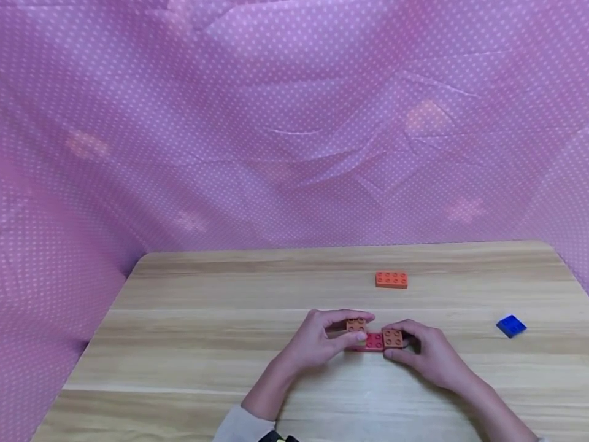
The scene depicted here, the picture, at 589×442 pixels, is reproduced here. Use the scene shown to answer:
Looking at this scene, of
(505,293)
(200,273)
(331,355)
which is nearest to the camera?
(331,355)

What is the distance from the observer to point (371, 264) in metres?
0.672

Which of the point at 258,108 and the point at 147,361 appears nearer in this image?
the point at 258,108

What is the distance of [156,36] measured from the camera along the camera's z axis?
407 millimetres

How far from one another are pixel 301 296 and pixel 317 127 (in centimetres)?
38.5

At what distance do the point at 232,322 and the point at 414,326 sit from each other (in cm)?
35.7

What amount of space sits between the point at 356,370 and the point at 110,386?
0.458 meters

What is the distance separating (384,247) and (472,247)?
0.656ft

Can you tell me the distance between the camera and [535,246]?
25.26 inches

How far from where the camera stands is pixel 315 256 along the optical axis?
0.717 meters

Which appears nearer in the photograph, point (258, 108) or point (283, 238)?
point (258, 108)

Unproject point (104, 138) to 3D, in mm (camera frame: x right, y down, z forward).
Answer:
(-336, -161, 541)

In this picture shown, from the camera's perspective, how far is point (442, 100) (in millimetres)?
459

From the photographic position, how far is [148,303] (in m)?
0.689

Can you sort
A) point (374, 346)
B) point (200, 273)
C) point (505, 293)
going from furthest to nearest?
point (200, 273) → point (505, 293) → point (374, 346)

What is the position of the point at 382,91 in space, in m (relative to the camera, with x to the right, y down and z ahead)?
(0.139, -0.228, 0.462)

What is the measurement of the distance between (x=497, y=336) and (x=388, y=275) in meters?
0.224

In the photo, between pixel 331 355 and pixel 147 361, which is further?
pixel 147 361

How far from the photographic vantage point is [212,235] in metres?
0.747

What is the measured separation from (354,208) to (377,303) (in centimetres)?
22.6

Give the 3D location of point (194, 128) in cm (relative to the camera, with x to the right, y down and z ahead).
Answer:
(-17.7, -18.1, 53.2)

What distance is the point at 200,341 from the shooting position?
603 mm

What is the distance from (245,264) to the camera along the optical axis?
0.737 meters
